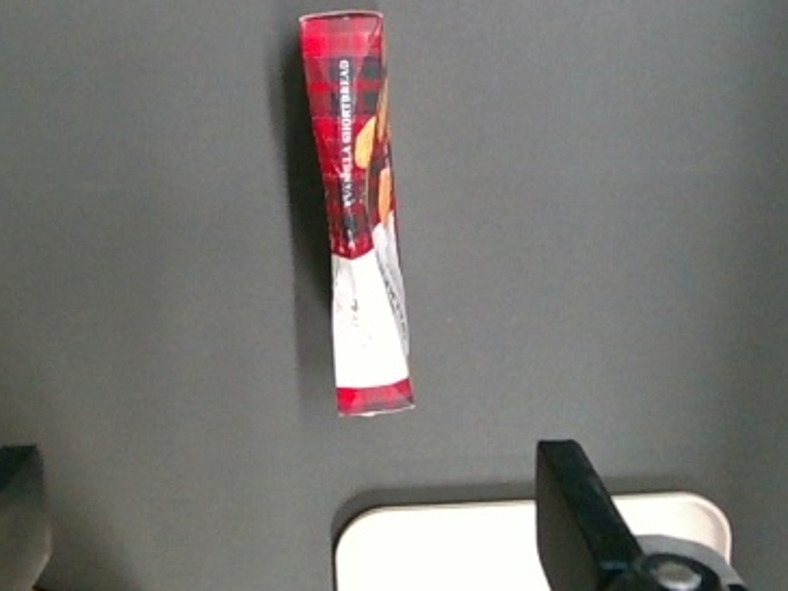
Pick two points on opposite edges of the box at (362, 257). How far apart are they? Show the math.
Actual size ≈ 21.2 cm
Opposite edges: (340, 11), (376, 414)
Size in pixels = √((376 − 340)² + (414 − 11)²) = 405 px
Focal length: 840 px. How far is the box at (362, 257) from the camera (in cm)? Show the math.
Distance from the camera = focal length × actual size ÷ size in pixels = 840 × 21.2 ÷ 405 = 44.0 cm
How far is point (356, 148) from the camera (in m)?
0.41
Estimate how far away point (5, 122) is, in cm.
51.6
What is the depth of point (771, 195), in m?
0.53
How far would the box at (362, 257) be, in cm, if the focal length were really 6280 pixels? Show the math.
Distance from the camera = focal length × actual size ÷ size in pixels = 6280 × 21.2 ÷ 405 = 328.7 cm
